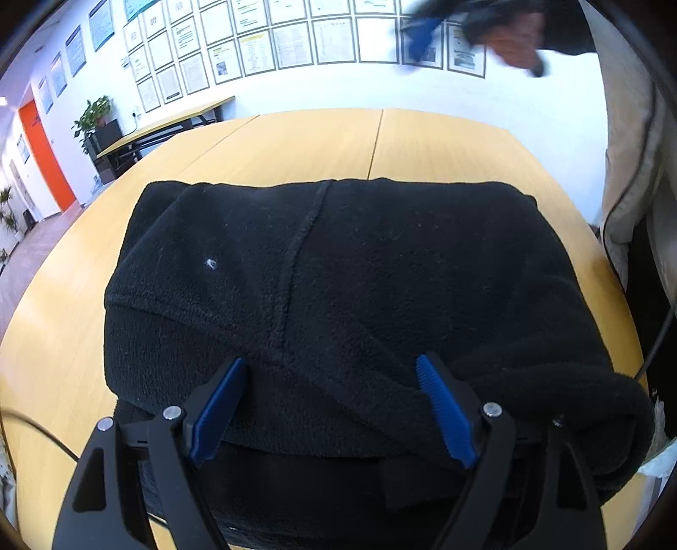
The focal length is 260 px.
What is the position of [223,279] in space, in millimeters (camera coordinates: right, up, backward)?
(-58, 4, -129)

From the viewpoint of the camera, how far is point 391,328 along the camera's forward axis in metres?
0.123

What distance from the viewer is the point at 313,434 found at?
9.6 cm

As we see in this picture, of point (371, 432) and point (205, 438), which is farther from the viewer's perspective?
point (371, 432)

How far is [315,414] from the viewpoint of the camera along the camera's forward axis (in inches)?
3.97

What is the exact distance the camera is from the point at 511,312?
4.68 inches

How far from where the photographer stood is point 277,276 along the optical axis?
127mm

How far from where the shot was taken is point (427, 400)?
9.7 cm

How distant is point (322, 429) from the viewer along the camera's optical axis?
9.7cm

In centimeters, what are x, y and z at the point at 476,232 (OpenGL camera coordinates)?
(9.1, 3.4, -14.1)

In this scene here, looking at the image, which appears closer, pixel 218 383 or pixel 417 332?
pixel 218 383

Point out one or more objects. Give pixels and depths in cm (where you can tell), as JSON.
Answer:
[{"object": "potted plant", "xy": [93, 114]}, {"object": "thin cable", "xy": [42, 431]}, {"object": "light wooden table", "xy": [295, 143]}, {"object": "black fleece garment", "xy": [338, 275], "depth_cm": 13.1}]

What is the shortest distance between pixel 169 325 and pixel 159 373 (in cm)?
2.6

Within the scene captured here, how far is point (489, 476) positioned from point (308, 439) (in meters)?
0.075

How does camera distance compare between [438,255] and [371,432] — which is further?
[438,255]

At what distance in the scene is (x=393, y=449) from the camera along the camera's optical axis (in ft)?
0.303

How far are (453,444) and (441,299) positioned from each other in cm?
7.8

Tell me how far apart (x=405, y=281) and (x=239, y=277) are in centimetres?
8.8
